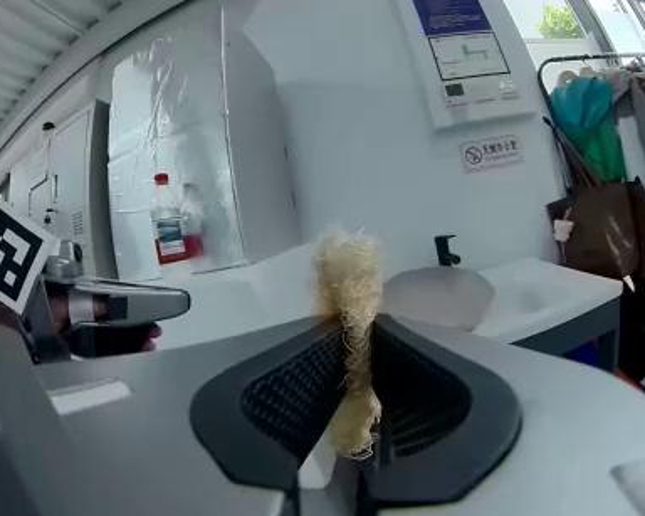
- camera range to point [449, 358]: 0.072 meters
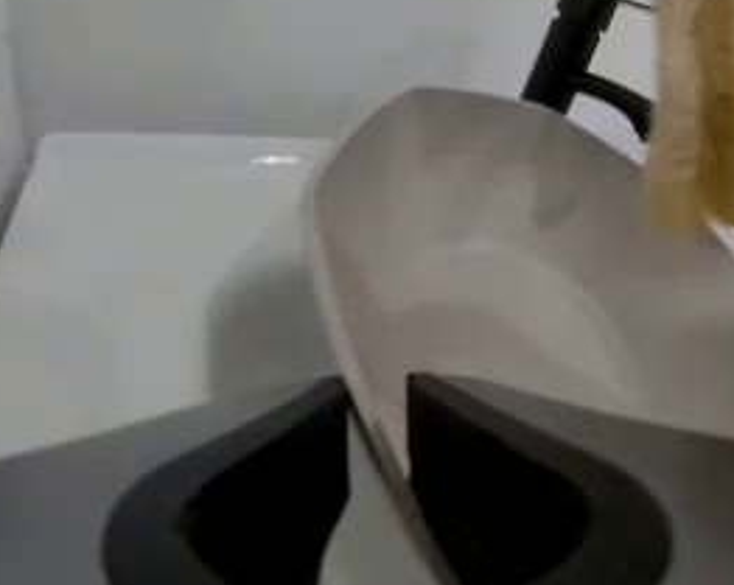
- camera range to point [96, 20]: 0.203 meters
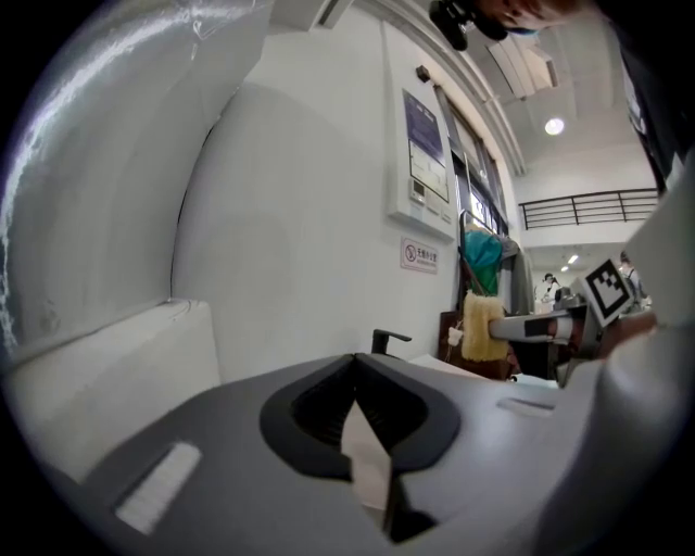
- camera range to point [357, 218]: 0.478 meters
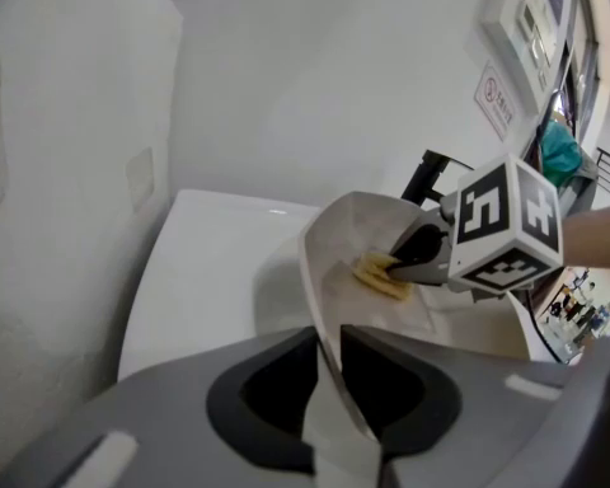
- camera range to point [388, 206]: 0.257 meters
